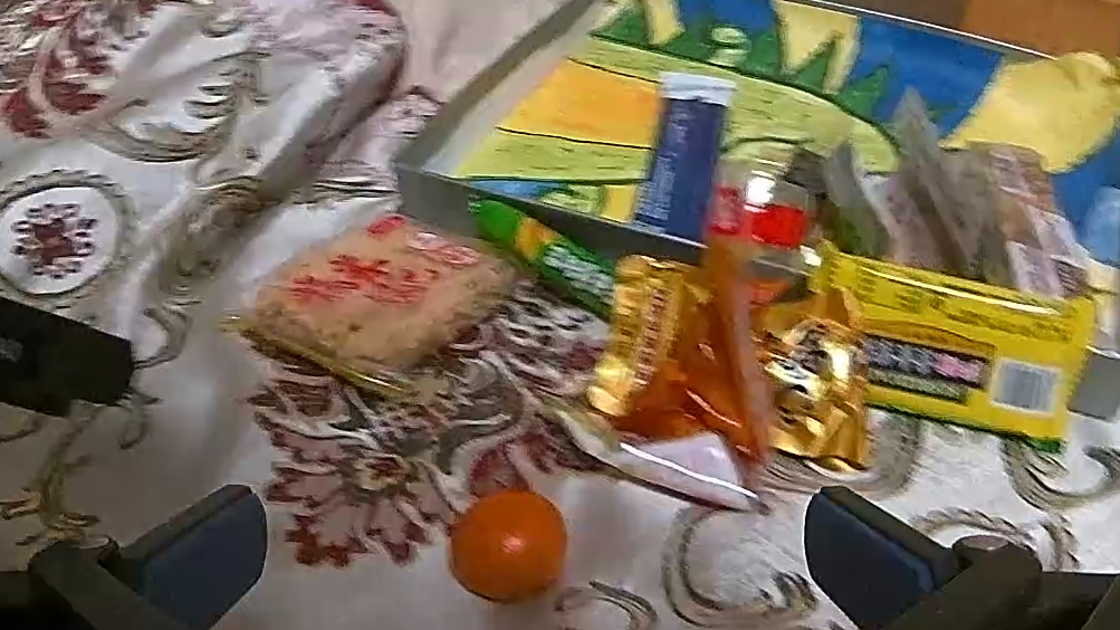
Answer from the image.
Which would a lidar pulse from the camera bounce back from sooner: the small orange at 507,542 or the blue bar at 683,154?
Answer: the small orange
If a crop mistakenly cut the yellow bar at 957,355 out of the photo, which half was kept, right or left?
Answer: left
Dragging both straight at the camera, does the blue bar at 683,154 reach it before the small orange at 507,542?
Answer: no
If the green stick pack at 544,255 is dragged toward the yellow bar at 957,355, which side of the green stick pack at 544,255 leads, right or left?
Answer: right
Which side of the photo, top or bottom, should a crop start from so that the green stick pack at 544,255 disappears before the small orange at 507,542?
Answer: top
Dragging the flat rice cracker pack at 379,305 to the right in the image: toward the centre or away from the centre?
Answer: toward the centre
